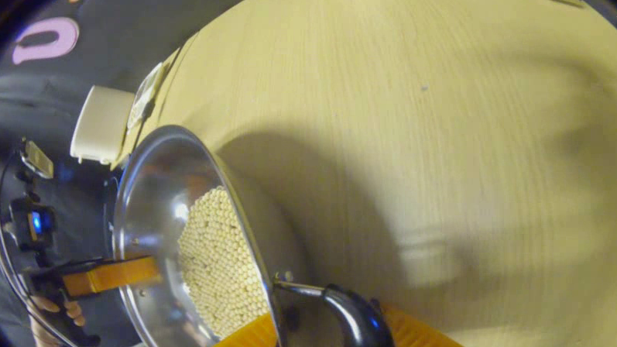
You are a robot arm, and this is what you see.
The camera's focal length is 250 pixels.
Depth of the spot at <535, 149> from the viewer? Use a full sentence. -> The depth at the spot at <535, 149> is 3.8 in.
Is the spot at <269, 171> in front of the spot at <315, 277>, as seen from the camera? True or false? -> False.
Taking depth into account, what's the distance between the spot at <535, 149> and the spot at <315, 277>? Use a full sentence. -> Measured point to point, the spot at <535, 149> and the spot at <315, 277> are 6.9 in apart.
